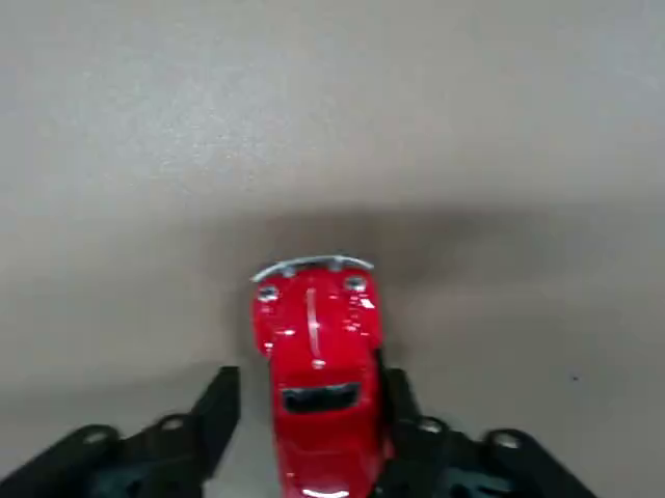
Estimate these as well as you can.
Of pixel (325,361) and pixel (425,480), the one in front from the camera's view is pixel (425,480).
Of pixel (589,479) and pixel (406,156), the one in front from the camera's view is pixel (406,156).
From where the picture was taken, pixel (72,222) is about 155 mm away.
The Euclidean distance from pixel (425,480) to pixel (72,222) measures 154 mm.
From where the picture was taken, pixel (227,249) is about 156 mm away.
The z-distance from the camera to pixel (98,271) is 159 mm.
